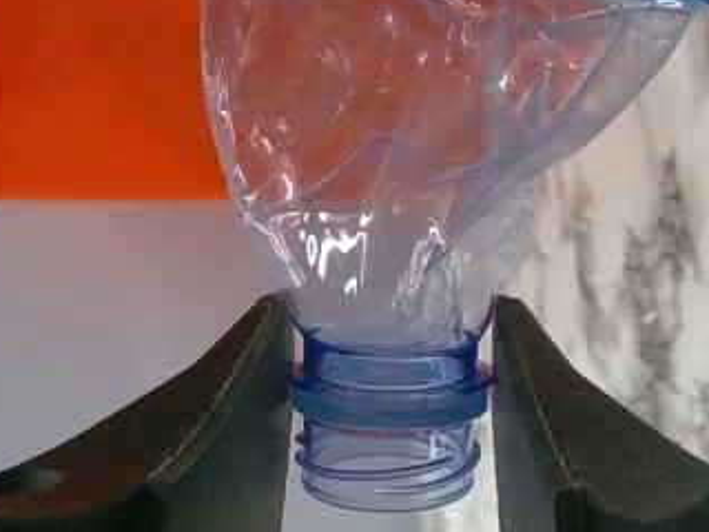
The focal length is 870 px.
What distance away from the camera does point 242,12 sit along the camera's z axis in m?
0.138

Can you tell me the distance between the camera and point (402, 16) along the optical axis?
0.135m

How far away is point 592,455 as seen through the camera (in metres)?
0.082

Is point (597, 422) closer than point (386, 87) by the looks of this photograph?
Yes

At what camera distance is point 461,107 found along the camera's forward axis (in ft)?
0.441

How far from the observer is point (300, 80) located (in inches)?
5.33

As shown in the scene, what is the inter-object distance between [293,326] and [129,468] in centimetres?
5.8

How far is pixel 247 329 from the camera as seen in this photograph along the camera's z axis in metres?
0.130

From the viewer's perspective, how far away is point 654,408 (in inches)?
17.92

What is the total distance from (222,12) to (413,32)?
0.101ft

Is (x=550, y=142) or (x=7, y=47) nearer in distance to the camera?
(x=550, y=142)

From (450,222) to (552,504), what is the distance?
0.071 meters

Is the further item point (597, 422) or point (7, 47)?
point (7, 47)

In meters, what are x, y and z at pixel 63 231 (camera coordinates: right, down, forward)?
(-0.227, -0.028, 0.702)

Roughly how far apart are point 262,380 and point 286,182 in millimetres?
33

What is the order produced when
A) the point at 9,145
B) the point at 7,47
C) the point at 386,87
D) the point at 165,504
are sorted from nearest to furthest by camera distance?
1. the point at 165,504
2. the point at 386,87
3. the point at 7,47
4. the point at 9,145

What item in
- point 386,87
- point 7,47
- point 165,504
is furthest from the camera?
point 7,47

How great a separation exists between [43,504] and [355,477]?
0.246ft

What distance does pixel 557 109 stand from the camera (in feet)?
0.446

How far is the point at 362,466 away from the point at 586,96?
0.225 ft

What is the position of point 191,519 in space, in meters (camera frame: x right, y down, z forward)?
(-0.015, 0.023, 0.083)

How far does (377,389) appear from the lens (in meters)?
0.135

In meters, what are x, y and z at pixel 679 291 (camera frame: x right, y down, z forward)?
(0.168, 0.013, 0.437)
